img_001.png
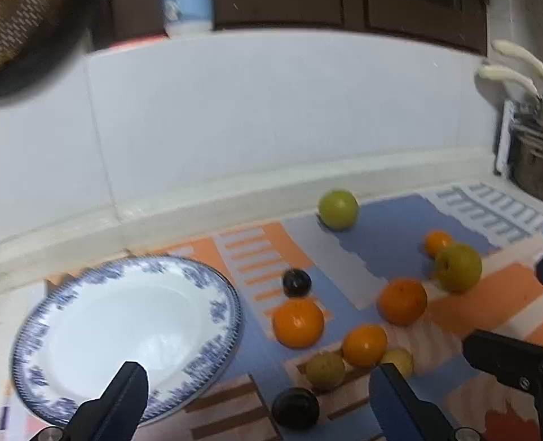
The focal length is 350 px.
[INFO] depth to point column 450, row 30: 552 mm
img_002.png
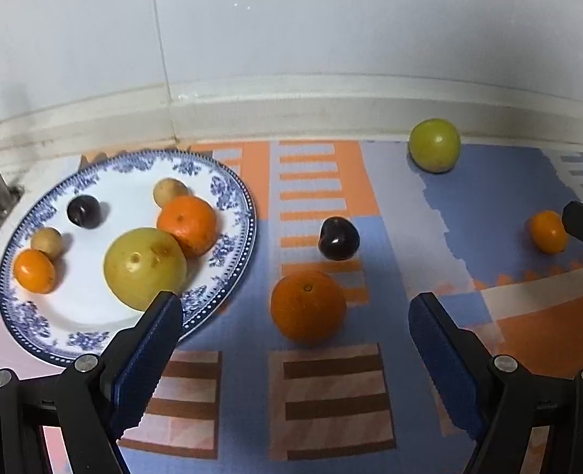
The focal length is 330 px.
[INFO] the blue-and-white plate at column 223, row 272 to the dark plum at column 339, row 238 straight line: 75 mm
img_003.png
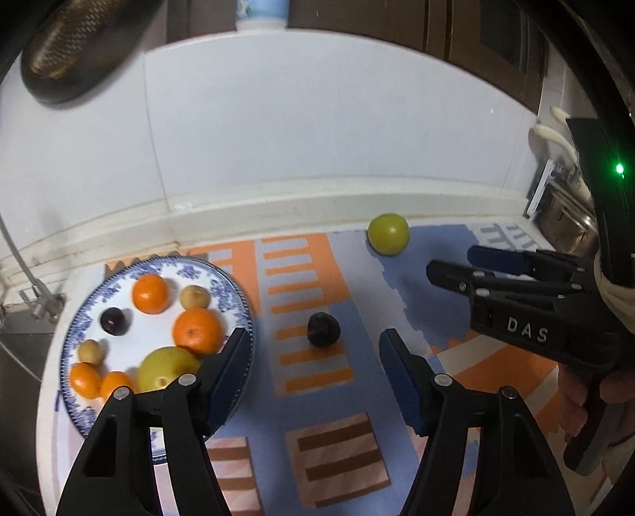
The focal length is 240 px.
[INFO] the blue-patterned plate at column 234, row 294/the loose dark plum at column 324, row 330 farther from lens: the blue-patterned plate
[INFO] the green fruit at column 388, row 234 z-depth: 254 mm
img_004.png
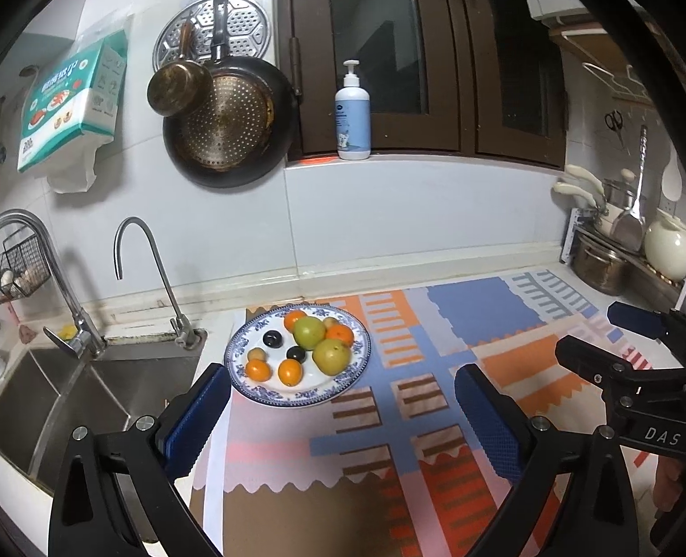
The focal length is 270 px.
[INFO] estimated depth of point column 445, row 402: 298 mm
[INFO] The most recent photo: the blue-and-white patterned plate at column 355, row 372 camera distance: 342 mm
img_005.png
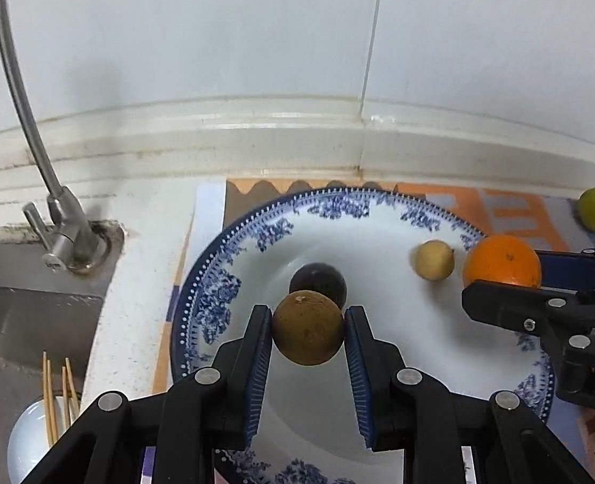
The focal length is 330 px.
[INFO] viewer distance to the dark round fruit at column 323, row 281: 166 mm
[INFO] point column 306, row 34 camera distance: 201 mm
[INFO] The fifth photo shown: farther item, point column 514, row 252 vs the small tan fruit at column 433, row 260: the small tan fruit at column 433, row 260
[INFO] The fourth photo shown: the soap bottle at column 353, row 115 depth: 402 mm
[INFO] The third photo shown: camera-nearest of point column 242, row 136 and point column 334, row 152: point column 242, row 136
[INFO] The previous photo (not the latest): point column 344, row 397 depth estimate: 320 mm
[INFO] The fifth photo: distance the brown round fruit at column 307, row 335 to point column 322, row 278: 58 mm
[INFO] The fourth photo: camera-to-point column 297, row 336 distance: 381 mm
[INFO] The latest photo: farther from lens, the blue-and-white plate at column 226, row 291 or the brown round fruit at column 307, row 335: the blue-and-white plate
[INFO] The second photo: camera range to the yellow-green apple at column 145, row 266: 162 mm
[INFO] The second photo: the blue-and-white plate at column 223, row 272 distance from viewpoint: 200 mm
